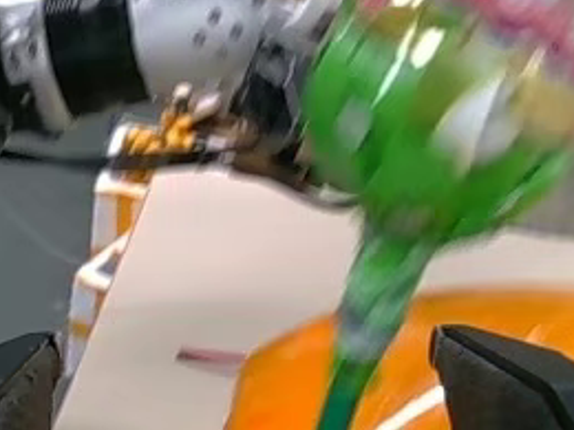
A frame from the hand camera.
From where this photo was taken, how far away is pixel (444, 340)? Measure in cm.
10.5

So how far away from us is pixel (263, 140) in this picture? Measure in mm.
381

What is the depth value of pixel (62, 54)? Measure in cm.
37.1

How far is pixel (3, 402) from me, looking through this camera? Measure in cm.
7.5

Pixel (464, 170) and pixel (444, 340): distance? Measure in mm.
25

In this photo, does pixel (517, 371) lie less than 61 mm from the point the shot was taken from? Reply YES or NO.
NO

